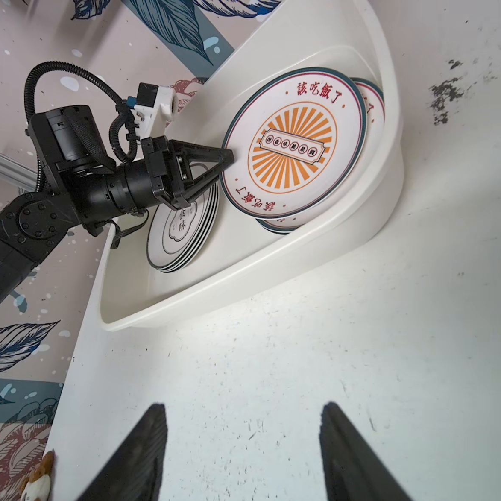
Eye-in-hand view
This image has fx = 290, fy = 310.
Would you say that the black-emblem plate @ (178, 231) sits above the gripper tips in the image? yes
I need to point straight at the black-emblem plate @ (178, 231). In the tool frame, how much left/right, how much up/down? 4.0 inches to the left and 4.0 inches down
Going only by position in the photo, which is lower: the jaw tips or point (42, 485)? point (42, 485)
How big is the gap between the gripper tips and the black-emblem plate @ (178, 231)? 16.2 inches
